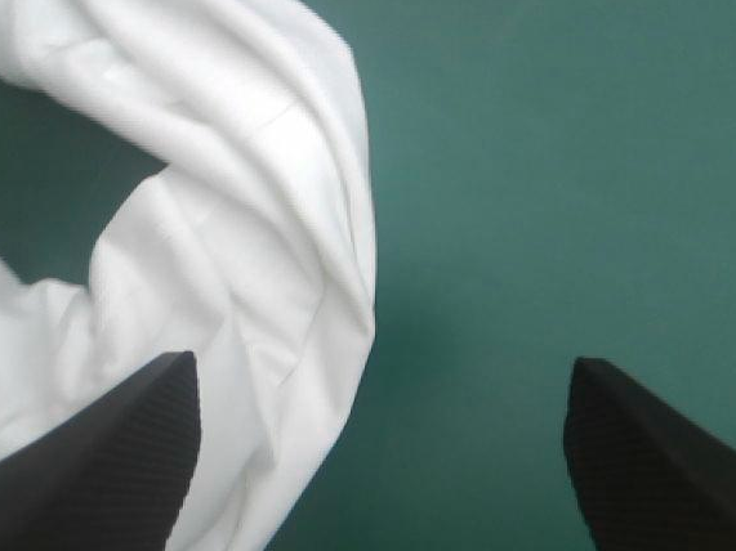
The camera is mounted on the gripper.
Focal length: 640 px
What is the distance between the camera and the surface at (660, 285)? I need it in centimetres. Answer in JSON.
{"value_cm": 23.6}
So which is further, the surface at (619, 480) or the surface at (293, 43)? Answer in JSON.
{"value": "surface at (293, 43)"}
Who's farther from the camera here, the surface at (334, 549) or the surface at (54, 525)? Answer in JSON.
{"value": "surface at (334, 549)"}
